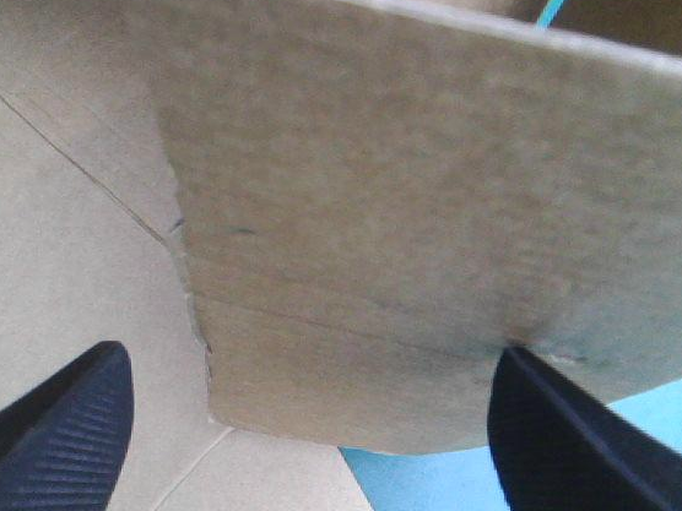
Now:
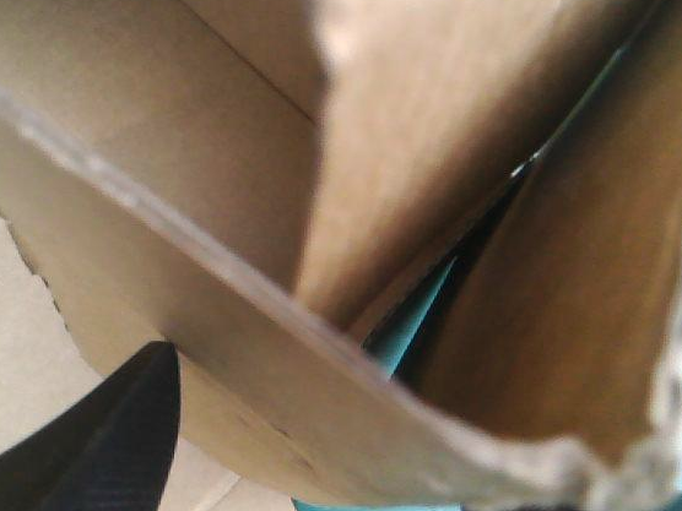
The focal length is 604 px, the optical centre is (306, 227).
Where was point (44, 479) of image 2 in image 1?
on the gripper
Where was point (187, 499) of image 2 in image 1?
[244, 448]
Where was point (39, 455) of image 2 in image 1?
on the gripper
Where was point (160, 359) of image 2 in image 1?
on the gripper
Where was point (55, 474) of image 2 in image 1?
on the gripper
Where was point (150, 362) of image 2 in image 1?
on the gripper
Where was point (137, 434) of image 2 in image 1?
on the gripper
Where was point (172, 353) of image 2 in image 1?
on the gripper
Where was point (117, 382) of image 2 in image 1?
on the gripper
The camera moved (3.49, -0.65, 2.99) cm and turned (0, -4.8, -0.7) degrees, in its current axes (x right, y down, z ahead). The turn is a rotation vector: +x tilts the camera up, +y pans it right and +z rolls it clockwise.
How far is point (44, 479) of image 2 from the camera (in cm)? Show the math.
In image 1: it moves with the camera, so can't triangulate
Estimated depth ≈ 7.2 cm
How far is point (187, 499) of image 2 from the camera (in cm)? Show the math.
In image 1: (244, 448)
Lens distortion: small
Without the rotation = (244, 448) rotated by (0, 4.8, 0.7) degrees = (292, 446)
Shift in x = 292 - 187 = 105 px
Pixels from centre = 292 - 306 = -14 px
Depth = (focal length × move right - pixels from centre × move ahead) / shift = (604 × 3.49 - (-14) × 2.99) / 105 = (2107.96 - (-41.86)) / 105 = 2149.82 / 105 = 20.5 cm
